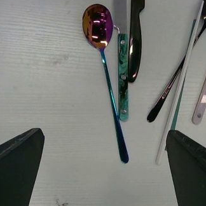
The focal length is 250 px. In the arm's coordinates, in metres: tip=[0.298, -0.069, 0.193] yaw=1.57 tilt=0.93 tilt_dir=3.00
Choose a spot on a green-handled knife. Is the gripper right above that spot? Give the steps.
Green-handled knife: pixel (122, 80)
Where the gripper would land: (85, 124)
Error right in the picture ≈ 0.048 m
Error up in the picture ≈ 0.058 m
Picture right, in the arm's axes = (cos(yaw), sin(yaw)) = (cos(1.57), sin(1.57)) = (0.001, 1.000)
Picture up, in the arm's axes = (-sin(yaw), cos(yaw)) = (-1.000, 0.001)
Move = error right * picture right + error up * picture up = 0.048 * (0.001, 1.000) + 0.058 * (-1.000, 0.001) = (-0.058, 0.048) m
Target = tip + move = (0.298, -0.069) + (-0.058, 0.048) = (0.240, -0.021) m
Distance to move = sqrt((-0.058)^2 + 0.048^2) = 0.075 m
Lined up (within 0.02 m)? 0.075 >= 0.02, so no
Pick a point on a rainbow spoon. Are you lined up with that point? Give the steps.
Rainbow spoon: pixel (98, 22)
Where the gripper would land: (85, 124)
Error right in the picture ≈ 0.013 m
Error up in the picture ≈ 0.125 m
Picture right, in the arm's axes = (cos(yaw), sin(yaw)) = (cos(1.57), sin(1.57)) = (0.001, 1.000)
Picture up, in the arm's axes = (-sin(yaw), cos(yaw)) = (-1.000, 0.001)
Move = error right * picture right + error up * picture up = 0.013 * (0.001, 1.000) + 0.125 * (-1.000, 0.001) = (-0.125, 0.013) m
Target = tip + move = (0.298, -0.069) + (-0.125, 0.013) = (0.173, -0.056) m
Distance to move = sqrt((-0.125)^2 + 0.013^2) = 0.126 m
Lined up (within 0.02 m)? 0.126 >= 0.02, so no
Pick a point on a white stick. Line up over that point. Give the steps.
White stick: pixel (185, 65)
Where the gripper would land: (85, 124)
Error right in the picture ≈ 0.134 m
Error up in the picture ≈ 0.079 m
Picture right, in the arm's axes = (cos(yaw), sin(yaw)) = (cos(1.57), sin(1.57)) = (0.001, 1.000)
Picture up, in the arm's axes = (-sin(yaw), cos(yaw)) = (-1.000, 0.001)
Move = error right * picture right + error up * picture up = 0.134 * (0.001, 1.000) + 0.079 * (-1.000, 0.001) = (-0.079, 0.134) m
Target = tip + move = (0.298, -0.069) + (-0.079, 0.134) = (0.219, 0.065) m
Distance to move = sqrt((-0.079)^2 + 0.134^2) = 0.156 m
Lined up to begin with (within 0.02 m)? 0.156 >= 0.02, so no
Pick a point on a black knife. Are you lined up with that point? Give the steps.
Black knife: pixel (135, 26)
Where the gripper would land: (85, 124)
Error right in the picture ≈ 0.065 m
Error up in the picture ≈ 0.131 m
Picture right, in the arm's axes = (cos(yaw), sin(yaw)) = (cos(1.57), sin(1.57)) = (0.001, 1.000)
Picture up, in the arm's axes = (-sin(yaw), cos(yaw)) = (-1.000, 0.001)
Move = error right * picture right + error up * picture up = 0.065 * (0.001, 1.000) + 0.131 * (-1.000, 0.001) = (-0.131, 0.065) m
Target = tip + move = (0.298, -0.069) + (-0.131, 0.065) = (0.167, -0.004) m
Distance to move = sqrt((-0.131)^2 + 0.065^2) = 0.146 m
Lined up (within 0.02 m)? 0.146 >= 0.02, so no
